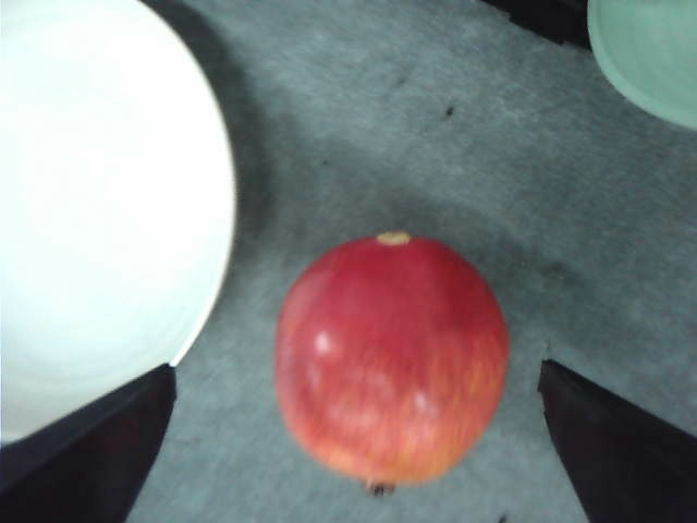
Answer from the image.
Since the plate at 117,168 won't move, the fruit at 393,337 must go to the left in the image to meet it.
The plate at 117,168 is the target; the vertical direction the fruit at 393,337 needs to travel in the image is up.
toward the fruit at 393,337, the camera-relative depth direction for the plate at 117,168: closer
